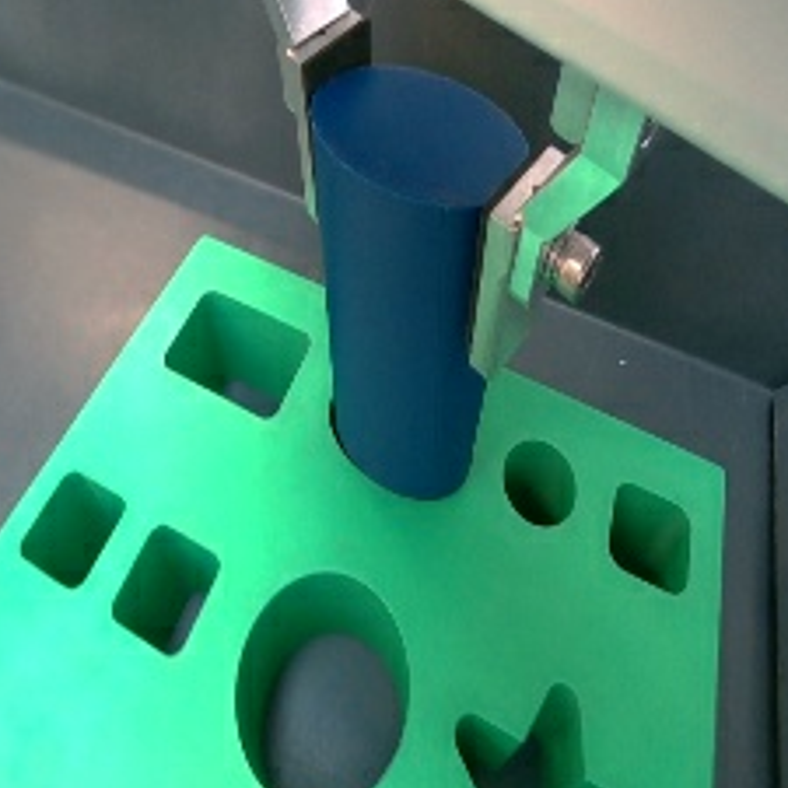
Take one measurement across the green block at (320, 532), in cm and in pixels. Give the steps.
Real size: about 24.6 cm
Edge pixels: (1, 532), (719, 532)
Size in the image = 719 - 1 = 718 px
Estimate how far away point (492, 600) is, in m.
0.18
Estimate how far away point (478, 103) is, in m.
0.14
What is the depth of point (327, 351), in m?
0.22
